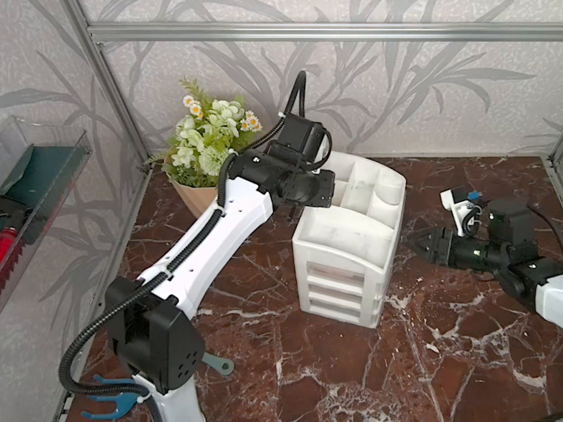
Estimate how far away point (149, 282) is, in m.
0.472
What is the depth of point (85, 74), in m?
0.988
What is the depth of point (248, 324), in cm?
91.8
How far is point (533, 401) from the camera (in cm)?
82.2
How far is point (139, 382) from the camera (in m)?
0.526
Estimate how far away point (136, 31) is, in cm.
95.1
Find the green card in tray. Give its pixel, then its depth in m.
(46, 172), 0.775 m
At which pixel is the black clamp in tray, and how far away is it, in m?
(16, 212), 0.666 m
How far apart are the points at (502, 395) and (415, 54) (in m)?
0.762
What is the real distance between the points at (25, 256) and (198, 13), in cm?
60.0
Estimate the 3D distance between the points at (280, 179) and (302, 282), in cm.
32.4
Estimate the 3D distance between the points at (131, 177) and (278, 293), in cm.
57.9
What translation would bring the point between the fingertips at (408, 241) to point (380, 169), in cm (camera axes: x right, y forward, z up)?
-4.7, 4.9, 13.9
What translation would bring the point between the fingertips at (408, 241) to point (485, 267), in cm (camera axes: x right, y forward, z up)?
11.0, -10.5, -3.3
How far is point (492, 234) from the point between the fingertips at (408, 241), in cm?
17.8
